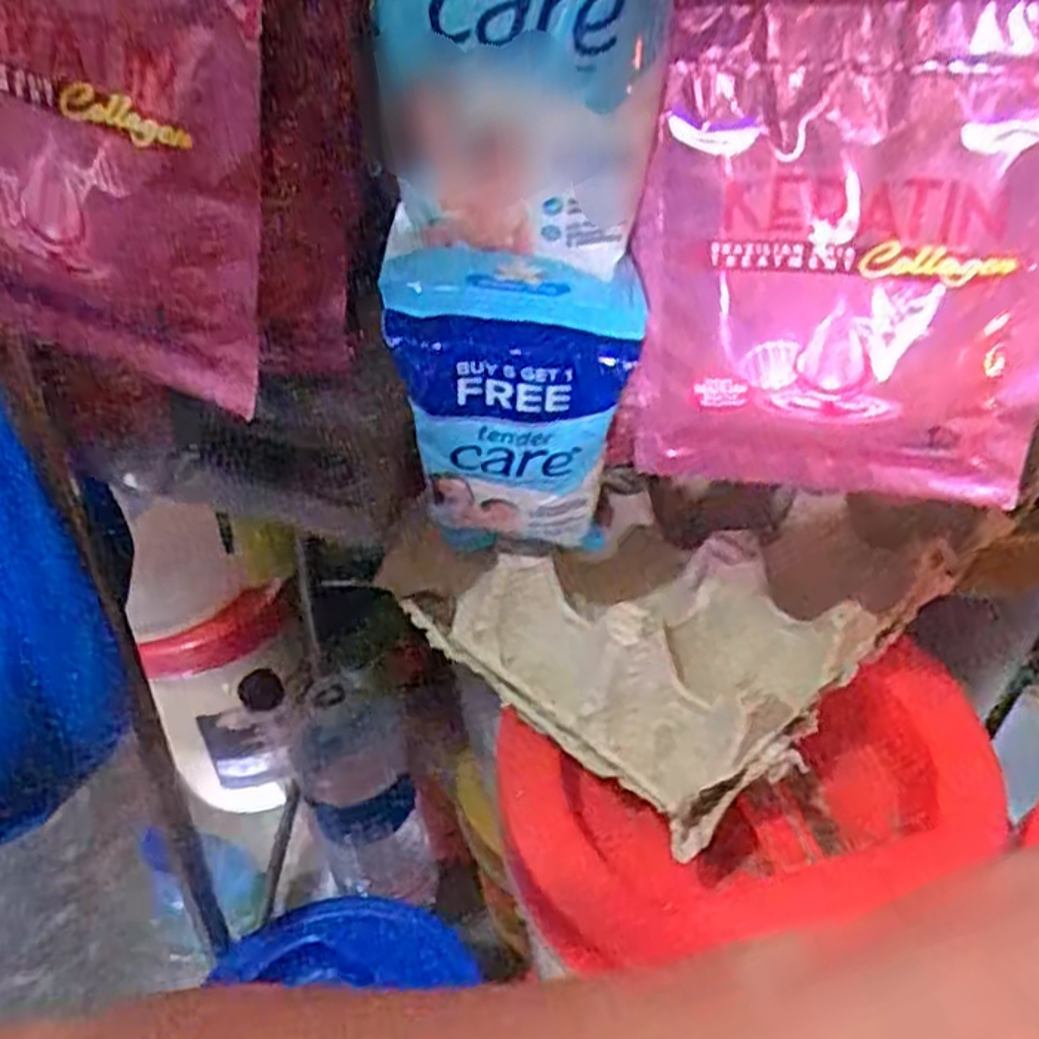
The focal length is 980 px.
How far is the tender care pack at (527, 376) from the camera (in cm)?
25.4
